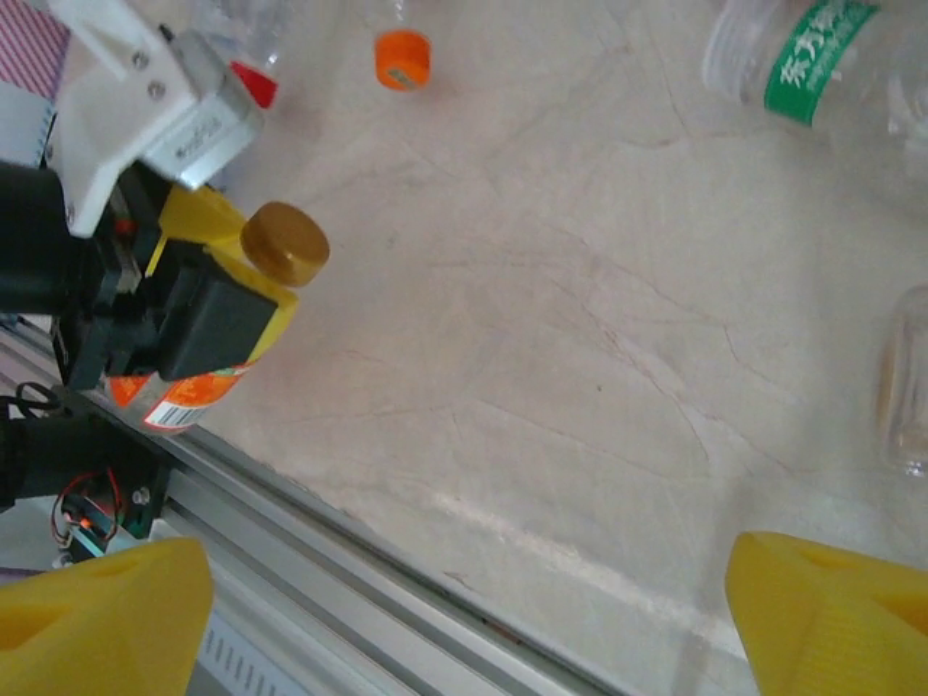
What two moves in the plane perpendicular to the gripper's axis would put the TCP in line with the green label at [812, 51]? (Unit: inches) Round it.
The gripper should go 5 in right and 3 in up.
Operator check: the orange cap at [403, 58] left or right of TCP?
Left, that's it.
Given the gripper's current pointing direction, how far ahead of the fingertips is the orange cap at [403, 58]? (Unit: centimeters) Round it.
Around 27 cm forward.
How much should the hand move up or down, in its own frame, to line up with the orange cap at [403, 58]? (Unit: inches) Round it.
In the end effector's frame, the vertical correction needed to align with the orange cap at [403, 58] is 3 in up.
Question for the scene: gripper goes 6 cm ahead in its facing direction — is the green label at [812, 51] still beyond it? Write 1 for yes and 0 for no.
1
